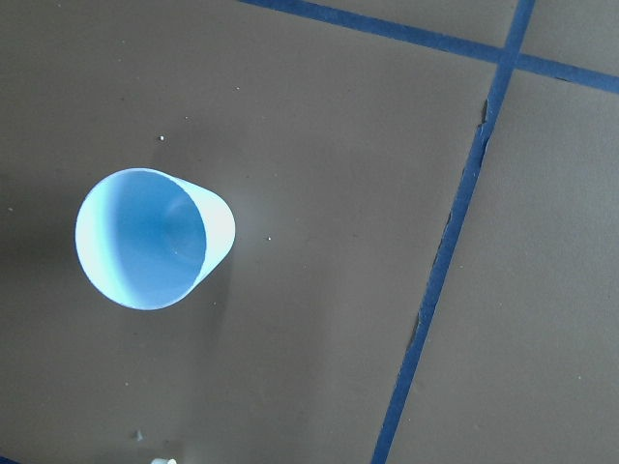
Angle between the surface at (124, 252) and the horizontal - 85°
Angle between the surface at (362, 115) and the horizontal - 0°
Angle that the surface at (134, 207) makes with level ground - 83°
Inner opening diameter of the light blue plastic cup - 0.067 m
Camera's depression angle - 81°
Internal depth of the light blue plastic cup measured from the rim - 0.079 m
